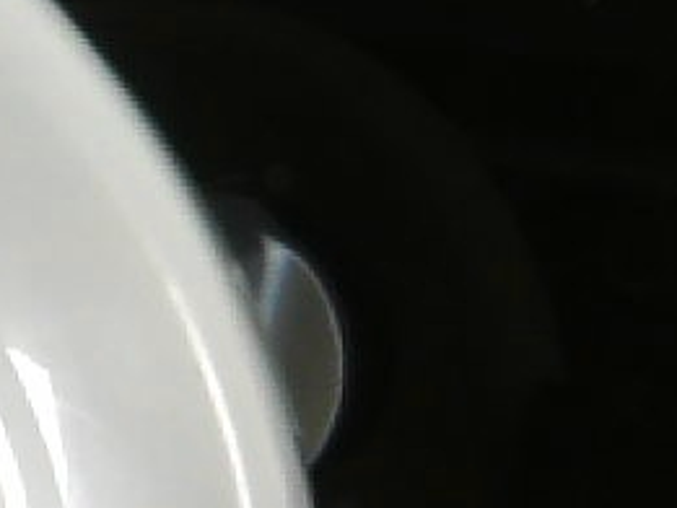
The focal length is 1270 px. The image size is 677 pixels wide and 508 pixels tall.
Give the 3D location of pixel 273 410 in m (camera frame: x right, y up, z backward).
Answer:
(-0.006, -0.015, -0.118)

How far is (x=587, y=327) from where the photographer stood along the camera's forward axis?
16.6cm

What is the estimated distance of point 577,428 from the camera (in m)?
0.166

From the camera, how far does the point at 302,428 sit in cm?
16.5

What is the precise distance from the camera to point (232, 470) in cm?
11.6

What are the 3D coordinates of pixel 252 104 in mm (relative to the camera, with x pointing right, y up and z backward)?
(-12, 21, -179)

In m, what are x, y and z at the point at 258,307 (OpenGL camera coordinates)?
(-0.010, -0.007, -0.162)

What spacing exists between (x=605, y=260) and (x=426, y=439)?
1.33 inches

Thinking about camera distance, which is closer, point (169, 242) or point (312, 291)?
point (169, 242)

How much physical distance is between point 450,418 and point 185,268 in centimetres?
6.4

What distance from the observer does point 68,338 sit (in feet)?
0.393

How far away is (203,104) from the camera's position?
182mm

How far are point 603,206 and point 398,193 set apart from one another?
0.089 ft

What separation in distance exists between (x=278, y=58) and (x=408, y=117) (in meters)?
0.020

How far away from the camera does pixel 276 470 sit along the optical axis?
4.44 inches

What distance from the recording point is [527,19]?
0.168m

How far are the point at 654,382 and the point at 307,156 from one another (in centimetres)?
5.5

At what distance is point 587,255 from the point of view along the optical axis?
16.6 centimetres

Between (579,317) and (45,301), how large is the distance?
0.075 metres
